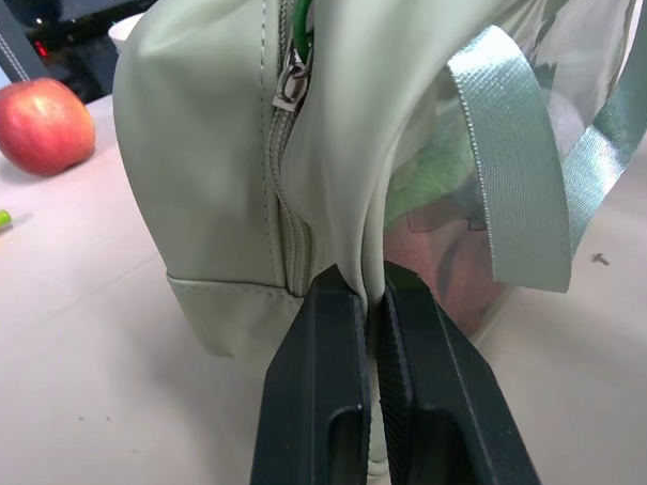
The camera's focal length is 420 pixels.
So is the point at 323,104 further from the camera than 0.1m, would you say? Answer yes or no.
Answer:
no
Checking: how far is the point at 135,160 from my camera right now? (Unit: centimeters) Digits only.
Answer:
11.9
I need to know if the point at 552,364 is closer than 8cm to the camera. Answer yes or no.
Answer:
no
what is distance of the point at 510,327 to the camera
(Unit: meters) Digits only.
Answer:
0.195
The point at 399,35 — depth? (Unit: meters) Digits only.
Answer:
0.073
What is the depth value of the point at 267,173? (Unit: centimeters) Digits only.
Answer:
11.0
